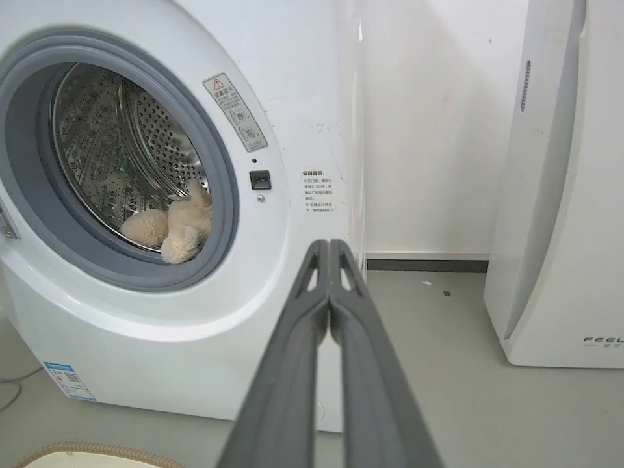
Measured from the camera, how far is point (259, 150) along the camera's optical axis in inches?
13.64

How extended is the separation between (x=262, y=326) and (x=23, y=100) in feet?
1.383

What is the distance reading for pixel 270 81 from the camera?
0.293 m

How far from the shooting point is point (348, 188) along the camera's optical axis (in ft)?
1.088

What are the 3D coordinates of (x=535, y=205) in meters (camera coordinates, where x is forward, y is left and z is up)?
(0.501, -0.362, 0.047)

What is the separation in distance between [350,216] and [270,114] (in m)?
0.132

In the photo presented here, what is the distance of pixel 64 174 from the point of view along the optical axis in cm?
51.4

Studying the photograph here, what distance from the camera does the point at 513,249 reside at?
589 mm

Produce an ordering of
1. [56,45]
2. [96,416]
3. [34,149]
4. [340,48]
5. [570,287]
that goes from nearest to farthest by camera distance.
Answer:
[340,48]
[56,45]
[34,149]
[570,287]
[96,416]

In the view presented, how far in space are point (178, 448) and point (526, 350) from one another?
68.3 centimetres

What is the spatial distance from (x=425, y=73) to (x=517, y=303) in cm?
53.0

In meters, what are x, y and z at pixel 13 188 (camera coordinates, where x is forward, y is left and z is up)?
(0.439, 0.410, 0.063)

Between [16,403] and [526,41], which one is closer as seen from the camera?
[526,41]

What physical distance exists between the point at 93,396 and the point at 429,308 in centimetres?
78.0

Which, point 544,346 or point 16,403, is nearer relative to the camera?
point 544,346

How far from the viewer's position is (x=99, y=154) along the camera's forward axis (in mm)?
566

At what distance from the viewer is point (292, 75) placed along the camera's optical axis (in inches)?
11.27

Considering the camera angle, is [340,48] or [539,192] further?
[539,192]

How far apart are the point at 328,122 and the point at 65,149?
459 mm

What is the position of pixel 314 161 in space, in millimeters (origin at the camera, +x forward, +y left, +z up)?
(321, -3, 73)

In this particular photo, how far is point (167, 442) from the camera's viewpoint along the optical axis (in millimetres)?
592

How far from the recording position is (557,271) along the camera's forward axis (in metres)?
0.498

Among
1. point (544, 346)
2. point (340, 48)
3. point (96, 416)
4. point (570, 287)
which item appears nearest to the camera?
point (340, 48)
